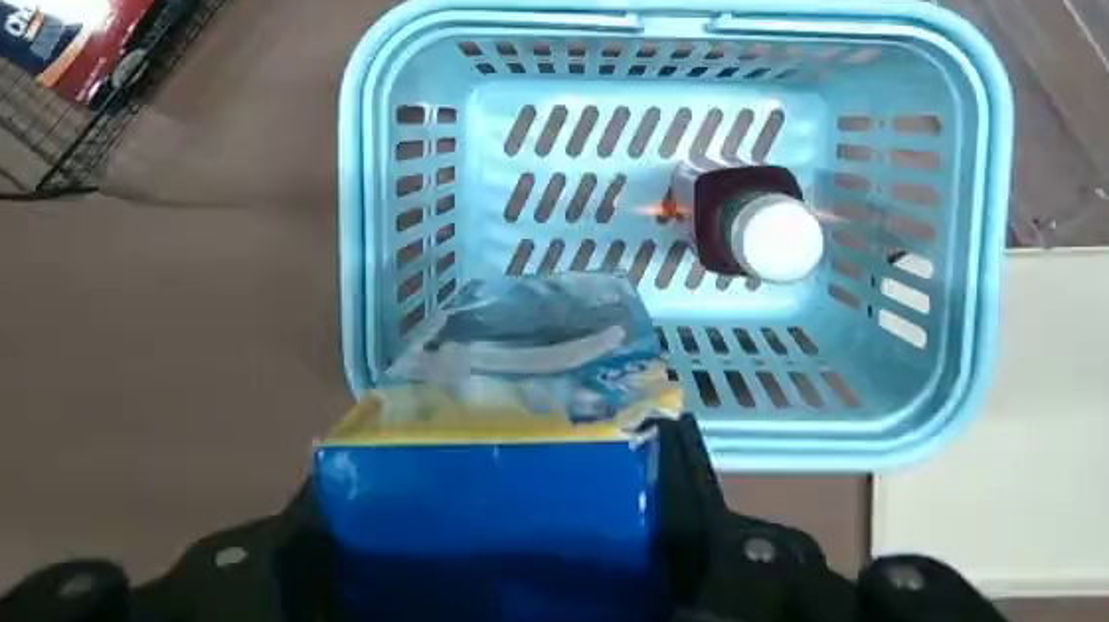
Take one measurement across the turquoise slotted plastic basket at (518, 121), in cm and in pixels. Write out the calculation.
True size ~ 31.9 cm
Opposite edges: (341, 222), (1003, 239)
Apparent size = sqrt((1003 - 341)**2 + (239 - 222)**2) = 662 px
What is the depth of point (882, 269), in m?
0.456
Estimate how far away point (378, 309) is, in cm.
38.0
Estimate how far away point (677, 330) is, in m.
0.523
